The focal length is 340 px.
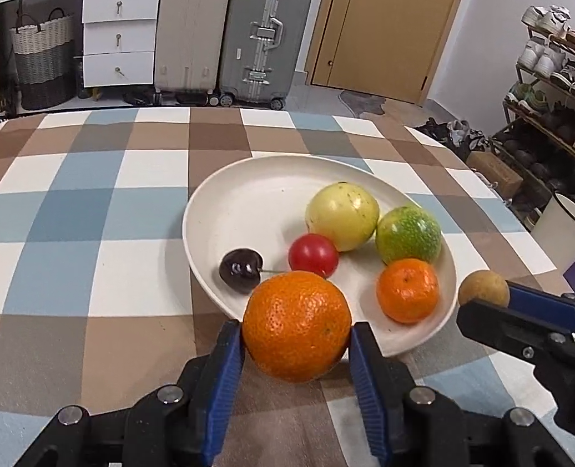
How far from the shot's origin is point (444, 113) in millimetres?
2293

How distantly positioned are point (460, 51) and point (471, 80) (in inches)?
11.06

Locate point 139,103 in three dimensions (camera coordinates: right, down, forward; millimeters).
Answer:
(-764, -668, 1552)

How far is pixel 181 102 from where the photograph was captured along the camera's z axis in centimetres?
159.8

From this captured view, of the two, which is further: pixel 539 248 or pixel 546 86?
pixel 546 86

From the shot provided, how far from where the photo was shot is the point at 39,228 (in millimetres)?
237

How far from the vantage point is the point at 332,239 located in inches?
10.02

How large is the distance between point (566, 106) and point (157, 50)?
80.28 inches

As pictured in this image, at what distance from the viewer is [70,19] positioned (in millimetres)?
1230

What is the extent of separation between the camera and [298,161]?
33.3cm

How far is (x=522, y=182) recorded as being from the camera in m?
1.413

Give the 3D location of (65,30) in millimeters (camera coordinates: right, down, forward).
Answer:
(-1141, -1047, 1242)

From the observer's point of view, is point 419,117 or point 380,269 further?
point 419,117

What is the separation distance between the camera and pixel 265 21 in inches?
53.89

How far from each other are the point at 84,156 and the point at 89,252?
151mm

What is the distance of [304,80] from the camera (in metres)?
2.173

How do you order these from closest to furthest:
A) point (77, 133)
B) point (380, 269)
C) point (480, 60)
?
point (380, 269)
point (77, 133)
point (480, 60)

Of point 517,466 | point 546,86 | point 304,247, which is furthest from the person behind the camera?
point 546,86

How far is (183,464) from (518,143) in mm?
1925

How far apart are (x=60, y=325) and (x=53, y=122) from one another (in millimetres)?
328

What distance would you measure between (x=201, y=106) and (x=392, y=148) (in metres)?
1.407

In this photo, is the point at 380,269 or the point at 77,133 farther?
the point at 77,133

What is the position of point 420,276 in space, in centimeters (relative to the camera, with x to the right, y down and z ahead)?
(9.1, 2.9, 22.2)
